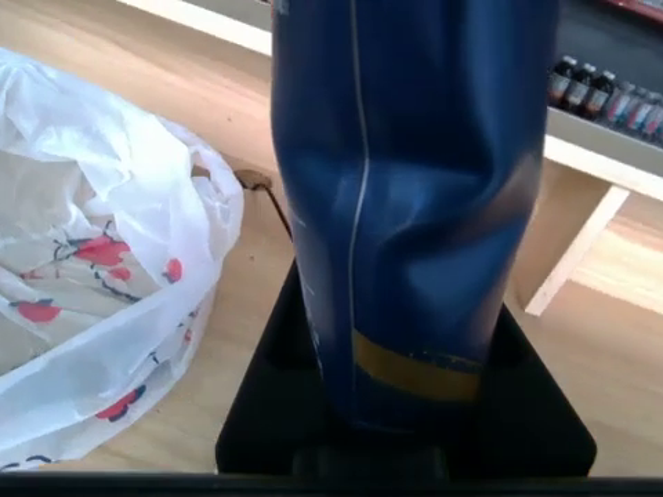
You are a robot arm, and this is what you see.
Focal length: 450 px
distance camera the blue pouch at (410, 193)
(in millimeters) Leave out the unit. 49
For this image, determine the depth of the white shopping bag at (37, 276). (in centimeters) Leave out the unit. 33.4
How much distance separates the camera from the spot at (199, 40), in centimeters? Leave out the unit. 49.7
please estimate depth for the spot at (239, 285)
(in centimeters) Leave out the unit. 38.7
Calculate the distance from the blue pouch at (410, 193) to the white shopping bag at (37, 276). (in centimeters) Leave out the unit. 36.2
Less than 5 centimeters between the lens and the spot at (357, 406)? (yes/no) no
